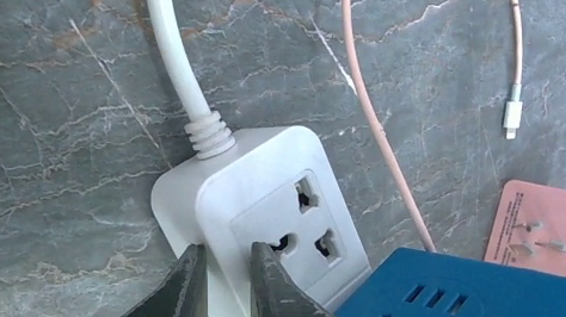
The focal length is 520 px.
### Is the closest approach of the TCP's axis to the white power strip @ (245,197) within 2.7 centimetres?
yes

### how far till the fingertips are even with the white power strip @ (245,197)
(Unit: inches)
0.4 inches

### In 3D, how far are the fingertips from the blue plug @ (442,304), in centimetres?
6.2 centimetres

